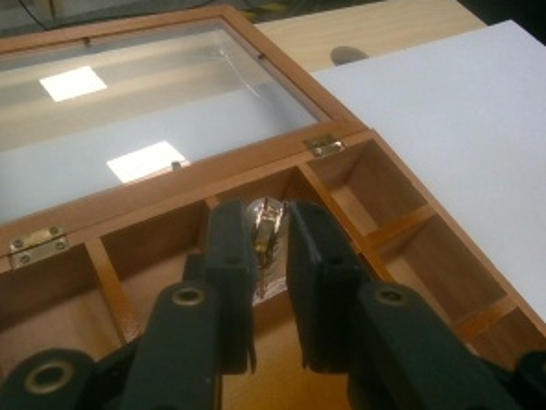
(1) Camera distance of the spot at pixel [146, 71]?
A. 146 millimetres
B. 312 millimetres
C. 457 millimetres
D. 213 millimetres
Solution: B
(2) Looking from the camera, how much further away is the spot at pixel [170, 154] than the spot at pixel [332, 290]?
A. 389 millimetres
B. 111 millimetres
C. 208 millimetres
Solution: C
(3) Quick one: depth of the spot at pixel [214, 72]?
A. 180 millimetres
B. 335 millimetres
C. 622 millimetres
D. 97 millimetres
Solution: B
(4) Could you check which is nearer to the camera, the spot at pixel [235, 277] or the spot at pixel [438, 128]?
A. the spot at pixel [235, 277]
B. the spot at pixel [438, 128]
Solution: A
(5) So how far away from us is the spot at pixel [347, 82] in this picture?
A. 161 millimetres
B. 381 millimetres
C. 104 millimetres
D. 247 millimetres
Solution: B
